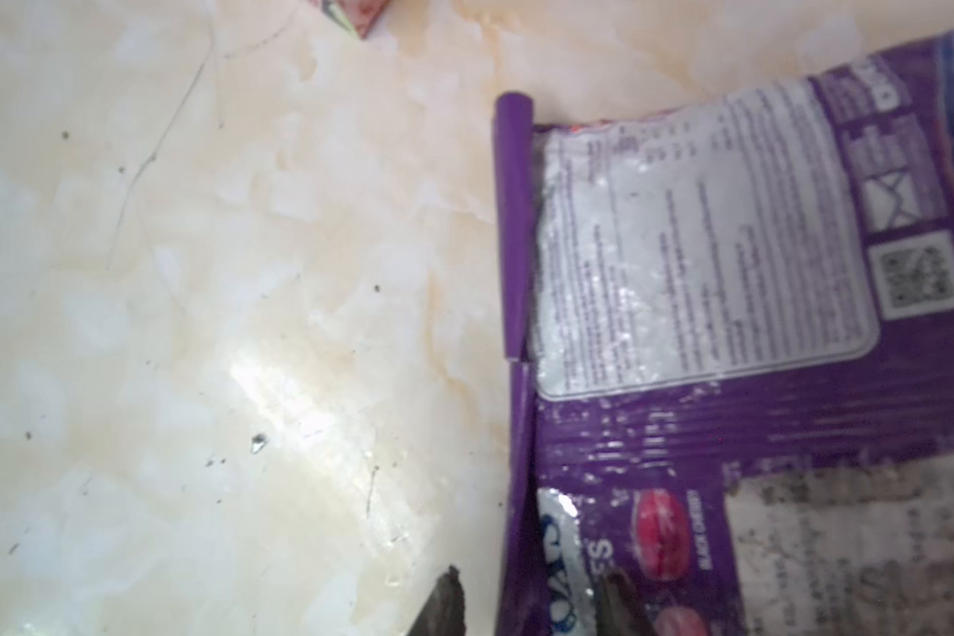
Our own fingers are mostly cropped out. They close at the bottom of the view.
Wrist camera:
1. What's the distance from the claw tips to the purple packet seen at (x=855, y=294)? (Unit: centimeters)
Approx. 8.3 cm.
